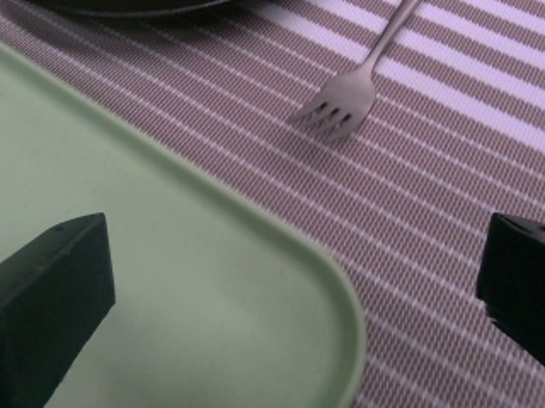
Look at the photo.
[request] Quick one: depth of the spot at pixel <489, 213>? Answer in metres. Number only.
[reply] 0.15
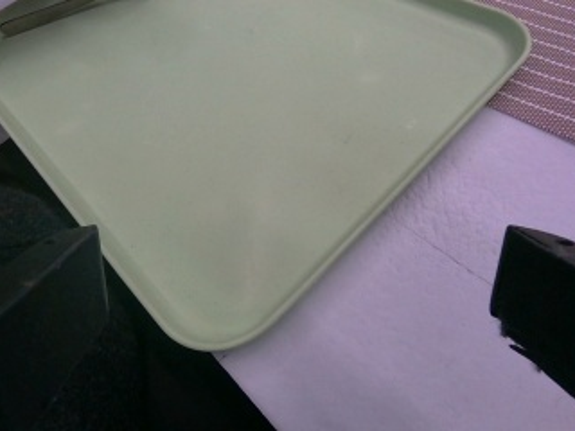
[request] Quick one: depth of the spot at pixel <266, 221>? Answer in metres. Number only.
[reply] 0.21
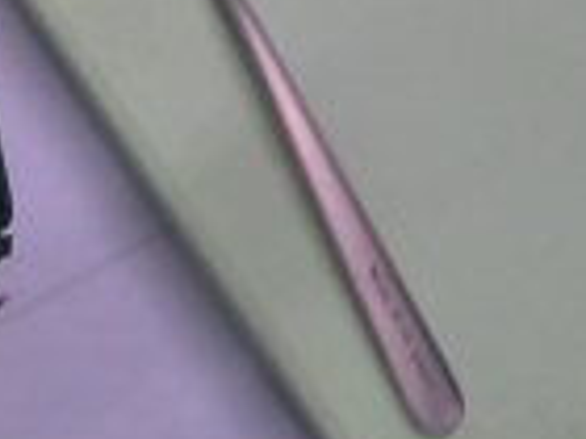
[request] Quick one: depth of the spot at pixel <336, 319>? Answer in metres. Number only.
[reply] 0.20
